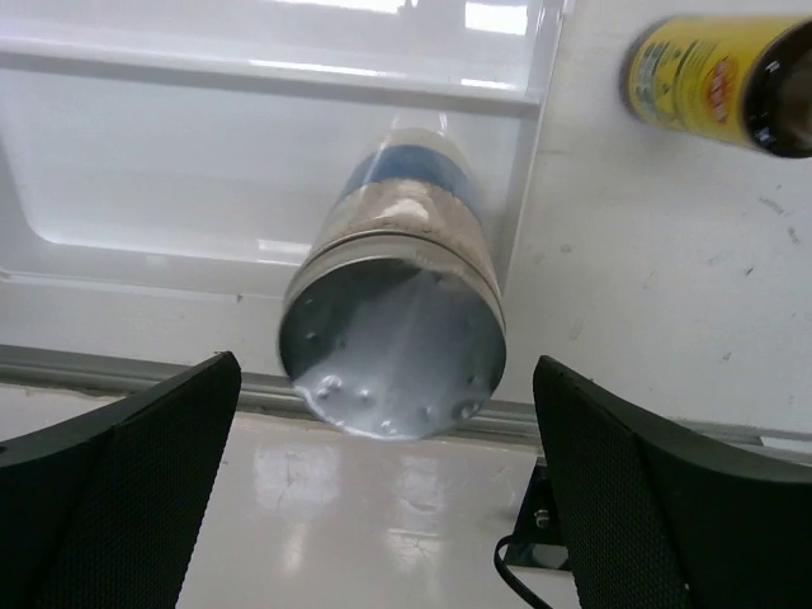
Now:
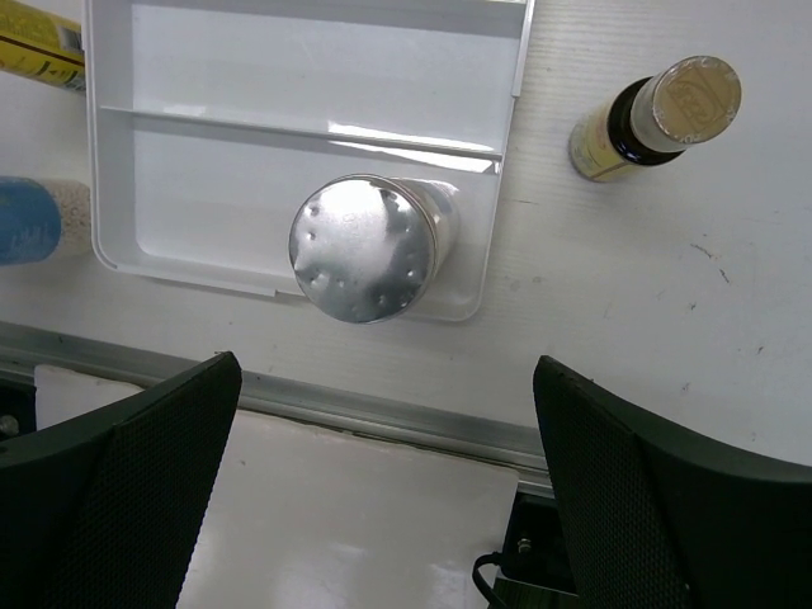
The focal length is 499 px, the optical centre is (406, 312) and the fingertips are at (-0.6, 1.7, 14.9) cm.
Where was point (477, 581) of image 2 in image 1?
[499, 569]
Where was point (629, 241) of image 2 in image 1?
[684, 197]
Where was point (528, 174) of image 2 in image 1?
[562, 114]
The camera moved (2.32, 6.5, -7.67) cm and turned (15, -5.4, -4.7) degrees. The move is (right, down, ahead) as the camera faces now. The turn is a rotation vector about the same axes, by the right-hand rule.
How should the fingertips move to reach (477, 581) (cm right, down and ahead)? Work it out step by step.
Same point in image 1: (499, 569)
Lens distortion: small
Corrected for the turn = (499, 569) rotated by (-15, 5.4, 4.7) degrees = (541, 786)
Parallax in y = 786 - 581 = 205 px
Pixels from centre = 786 - 312 = 474 px
Depth = (focal length * move down - pixels from centre * move ahead) / parallax = (499 * 6.5 - 474 * (-7.67)) / 205 = (3243.5 - (-3635.58)) / 205 = 6879.08 / 205 = 33.6 cm
Right of the camera ~ 4.9 cm
Down from the camera ~ 18.4 cm
From the fingertips = (right, down, depth) - fingertips = (4.9, 18.4, 33.6) - (-0.6, 1.7, 14.9) = (5.5, 16.7, 18.7) cm
Would closing now pinch that exact spot? no
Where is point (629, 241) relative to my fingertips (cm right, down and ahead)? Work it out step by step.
Same point in image 1: (684, 197)
Lens distortion: small
Corrected for the turn = (684, 197) rotated by (-15, 5.4, 4.7) degrees = (746, 353)
Parallax in x = 746 - 629 = 117 px
Pixels from centre = 746 - 406 = 340 px
Depth = (focal length * move right - pixels from centre * move ahead) / parallax = (499 * 2.32 - 340 * (-7.67)) / 117 = (1157.68 - (-2607.8)) / 117 = 3765.48 / 117 = 32.2 cm
Right of the camera ~ 14.6 cm
Down from the camera ~ -4.6 cm
From the fingertips = (right, down, depth) - fingertips = (14.6, -4.6, 32.2) - (-0.6, 1.7, 14.9) = (15.2, -6.3, 17.3) cm
Would closing now pinch that exact spot? no
